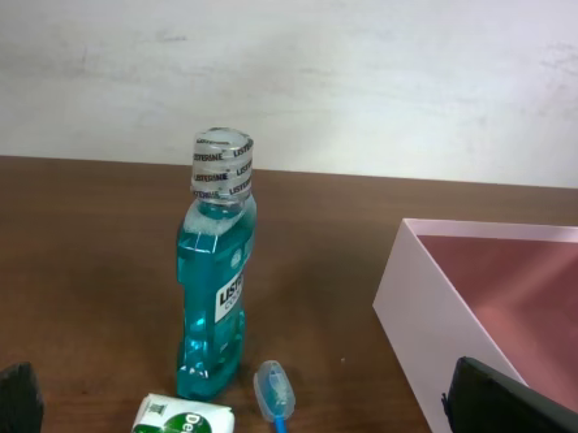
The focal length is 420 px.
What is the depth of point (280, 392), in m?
0.272
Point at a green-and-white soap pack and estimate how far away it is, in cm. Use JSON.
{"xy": [182, 429], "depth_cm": 23.1}
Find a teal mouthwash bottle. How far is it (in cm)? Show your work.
Pixel: (219, 220)
Edges: (177, 260), (242, 267)
Size in pixels = √((242 - 177)² + (267 - 260)²) = 65 px
True size ≈ 3.8 cm
Distance = focal length × true size / size in pixels = 420 × 3.8 / 65 = 24.6 cm
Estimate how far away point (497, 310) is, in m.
0.394
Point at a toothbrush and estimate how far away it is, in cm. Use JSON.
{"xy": [271, 386], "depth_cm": 27.6}
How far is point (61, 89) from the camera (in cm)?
55.5
